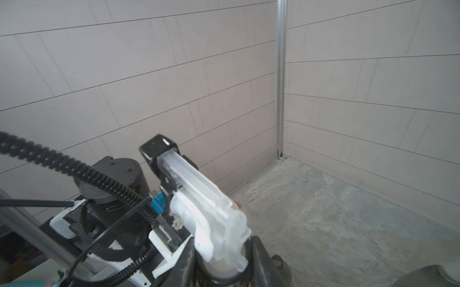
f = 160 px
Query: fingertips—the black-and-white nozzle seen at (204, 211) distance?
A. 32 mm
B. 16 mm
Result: A. 32 mm
